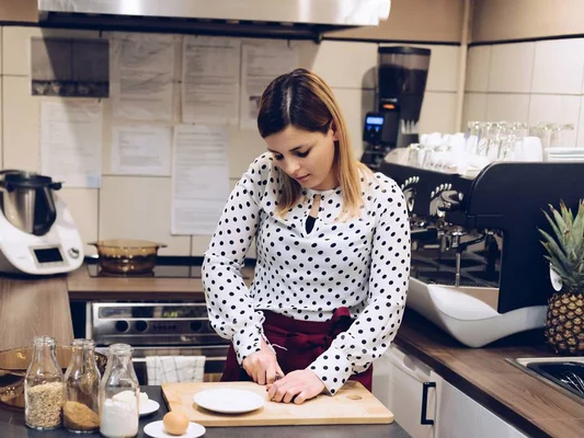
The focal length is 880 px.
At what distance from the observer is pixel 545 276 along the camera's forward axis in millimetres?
2252

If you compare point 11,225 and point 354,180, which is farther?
point 11,225

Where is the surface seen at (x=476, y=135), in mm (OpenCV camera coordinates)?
(514, -234, 2471)

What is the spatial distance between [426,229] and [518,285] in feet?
1.17

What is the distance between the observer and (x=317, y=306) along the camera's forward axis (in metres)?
1.96

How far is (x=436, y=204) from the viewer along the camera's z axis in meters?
2.35

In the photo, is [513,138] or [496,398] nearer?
[496,398]

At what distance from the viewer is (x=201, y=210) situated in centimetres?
321

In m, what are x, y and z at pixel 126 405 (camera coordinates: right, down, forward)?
(-0.27, 0.31, 1.44)

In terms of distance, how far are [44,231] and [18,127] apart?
16.1 inches

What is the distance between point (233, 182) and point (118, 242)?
471 mm

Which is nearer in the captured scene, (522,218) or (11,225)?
(522,218)

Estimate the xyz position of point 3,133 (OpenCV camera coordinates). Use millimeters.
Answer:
(-995, -297, 3030)

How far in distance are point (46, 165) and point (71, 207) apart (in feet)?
0.56

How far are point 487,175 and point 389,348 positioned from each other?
61 cm

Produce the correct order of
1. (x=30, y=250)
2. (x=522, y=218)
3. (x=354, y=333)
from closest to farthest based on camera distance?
(x=354, y=333) < (x=522, y=218) < (x=30, y=250)

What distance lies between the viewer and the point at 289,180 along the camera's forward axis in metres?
1.96

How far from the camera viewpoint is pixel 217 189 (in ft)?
10.5

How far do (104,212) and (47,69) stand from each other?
0.54 metres

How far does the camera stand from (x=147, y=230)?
319 cm

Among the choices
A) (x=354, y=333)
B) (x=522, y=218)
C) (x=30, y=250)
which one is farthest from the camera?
(x=30, y=250)

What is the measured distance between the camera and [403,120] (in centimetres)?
318

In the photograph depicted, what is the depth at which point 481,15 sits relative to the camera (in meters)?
3.22
